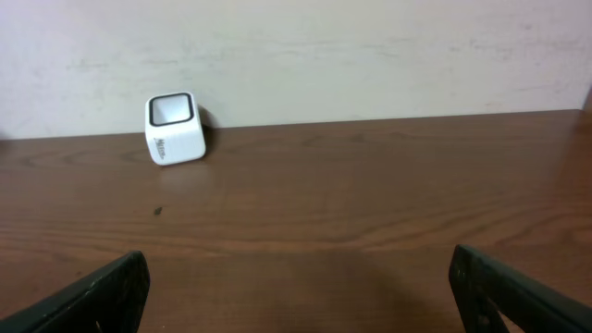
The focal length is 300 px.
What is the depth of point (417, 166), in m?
0.457
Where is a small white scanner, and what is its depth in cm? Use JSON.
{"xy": [176, 141], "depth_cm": 47.7}
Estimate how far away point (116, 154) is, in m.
0.546
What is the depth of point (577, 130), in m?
0.524
